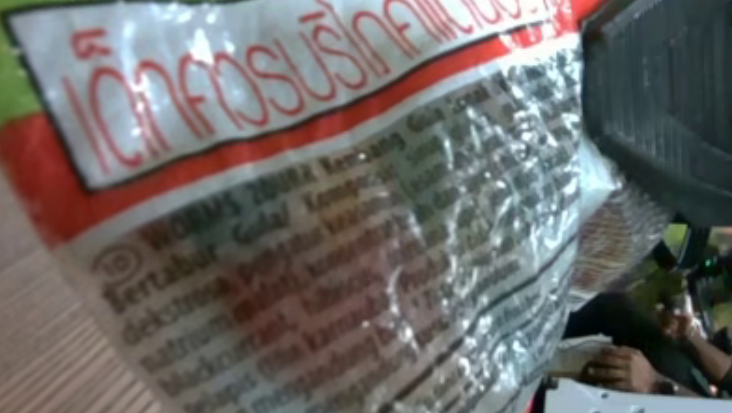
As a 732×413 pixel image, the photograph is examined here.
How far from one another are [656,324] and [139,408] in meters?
1.623

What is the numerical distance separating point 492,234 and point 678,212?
2.02 inches

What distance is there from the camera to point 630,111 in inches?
3.30

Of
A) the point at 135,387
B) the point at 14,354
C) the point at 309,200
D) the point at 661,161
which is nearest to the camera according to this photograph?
the point at 309,200

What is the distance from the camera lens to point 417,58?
0.074m

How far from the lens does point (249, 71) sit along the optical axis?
0.216 feet

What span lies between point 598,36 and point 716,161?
0.125 feet

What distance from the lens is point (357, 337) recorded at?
0.222 feet

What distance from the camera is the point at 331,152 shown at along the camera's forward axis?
69mm

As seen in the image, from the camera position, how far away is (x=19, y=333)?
33.8 centimetres

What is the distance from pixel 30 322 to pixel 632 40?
1.137ft

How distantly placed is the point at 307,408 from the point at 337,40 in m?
0.041

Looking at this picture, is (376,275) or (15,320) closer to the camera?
(376,275)

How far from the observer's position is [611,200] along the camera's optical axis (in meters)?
0.094

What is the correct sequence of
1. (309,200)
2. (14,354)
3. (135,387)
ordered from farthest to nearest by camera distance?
(135,387)
(14,354)
(309,200)

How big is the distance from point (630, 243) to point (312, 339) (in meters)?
0.067

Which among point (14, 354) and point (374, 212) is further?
point (14, 354)

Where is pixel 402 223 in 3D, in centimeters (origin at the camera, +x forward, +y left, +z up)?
(7.2, -0.5, -0.2)

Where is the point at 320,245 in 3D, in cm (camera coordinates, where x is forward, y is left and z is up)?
(6.8, 0.5, -0.4)

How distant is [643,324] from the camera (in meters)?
1.660

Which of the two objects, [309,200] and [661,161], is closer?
[309,200]

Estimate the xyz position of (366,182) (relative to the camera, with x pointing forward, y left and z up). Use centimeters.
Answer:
(7.1, 0.0, 0.3)

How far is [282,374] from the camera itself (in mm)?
65
